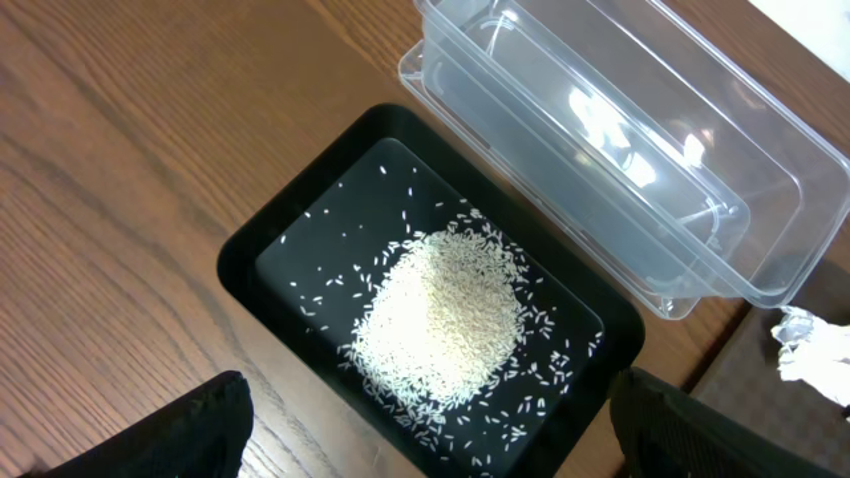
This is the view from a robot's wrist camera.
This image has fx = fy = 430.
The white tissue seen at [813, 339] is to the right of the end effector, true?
yes
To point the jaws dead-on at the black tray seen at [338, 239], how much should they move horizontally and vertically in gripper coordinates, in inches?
left 2.8 inches and down 3.1 inches
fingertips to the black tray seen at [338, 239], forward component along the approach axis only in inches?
9.3 inches
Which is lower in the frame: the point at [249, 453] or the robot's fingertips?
the point at [249, 453]
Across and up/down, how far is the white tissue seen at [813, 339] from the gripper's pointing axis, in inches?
right 12.2 inches and down 5.9 inches
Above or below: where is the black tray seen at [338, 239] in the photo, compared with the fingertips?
above
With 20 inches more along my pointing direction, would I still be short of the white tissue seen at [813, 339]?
no
